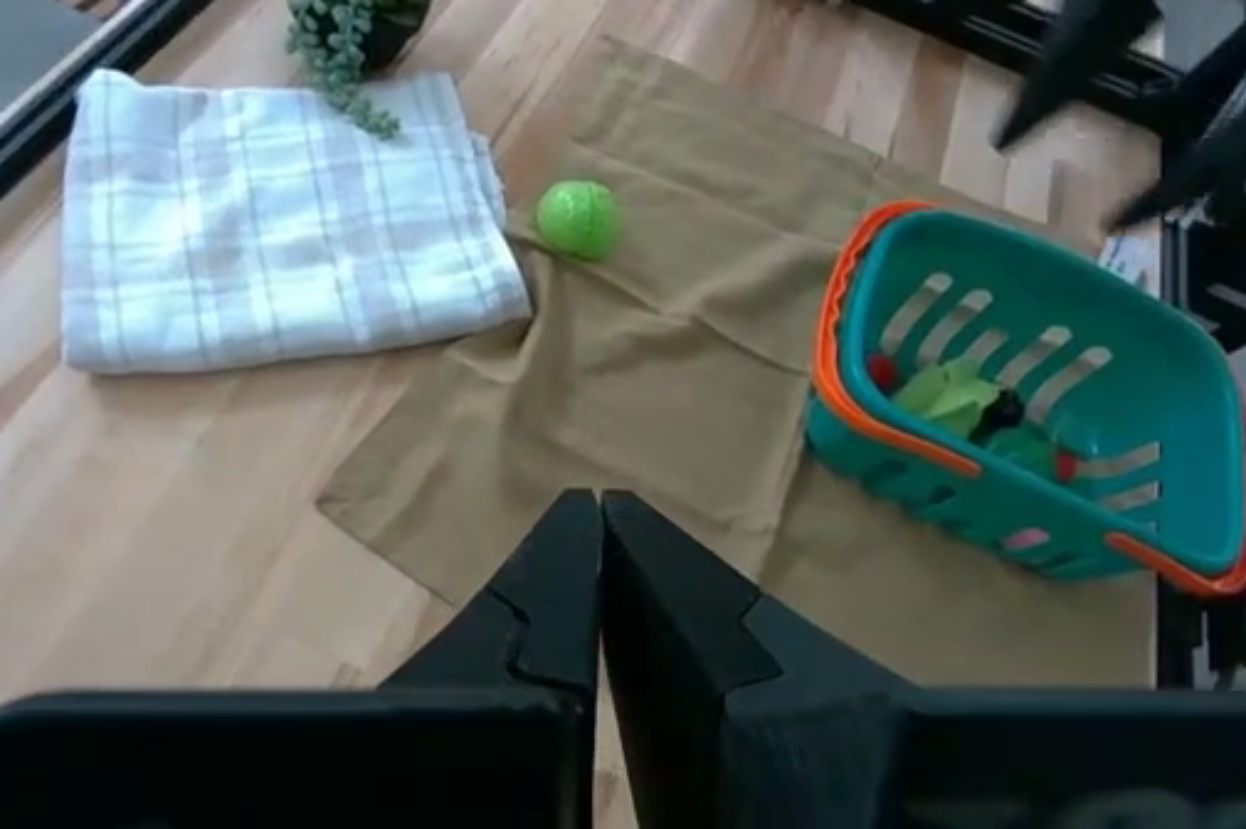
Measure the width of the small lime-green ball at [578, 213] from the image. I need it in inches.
about 2 inches

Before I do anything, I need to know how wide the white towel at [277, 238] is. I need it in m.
about 0.25 meters

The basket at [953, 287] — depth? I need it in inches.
about 19 inches

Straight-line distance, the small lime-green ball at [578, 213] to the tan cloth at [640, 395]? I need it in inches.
about 5 inches

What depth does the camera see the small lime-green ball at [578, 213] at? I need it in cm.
about 49 centimeters

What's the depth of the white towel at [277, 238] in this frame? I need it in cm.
about 46 centimeters

